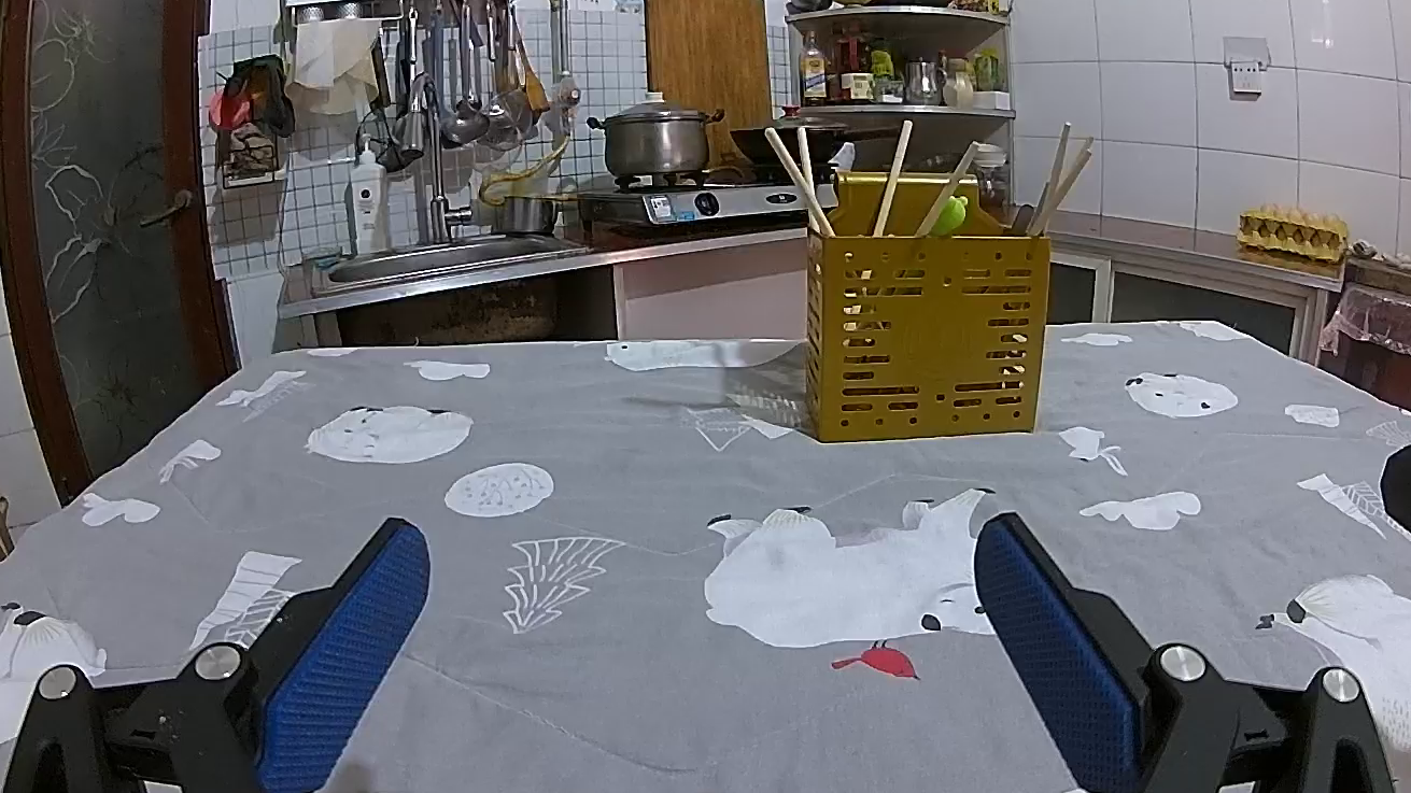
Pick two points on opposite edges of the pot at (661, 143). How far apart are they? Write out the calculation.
Actual size ≈ 23.3 cm
Edges: (605, 141), (707, 130)
Apparent size = sqrt((707 - 605)^2 + (141 - 130)^2) = 103 px
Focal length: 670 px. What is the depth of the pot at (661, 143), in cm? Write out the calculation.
Distance = focal length * actual size / apparent size = 670 * 23.3 / 103 = 151.6 cm
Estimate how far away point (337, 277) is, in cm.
115.3
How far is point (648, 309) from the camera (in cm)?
132.4
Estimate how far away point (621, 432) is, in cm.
42.6
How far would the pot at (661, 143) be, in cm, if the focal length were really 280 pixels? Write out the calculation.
Distance = focal length * actual size / apparent size = 280 * 23.3 / 103 = 63.3 cm
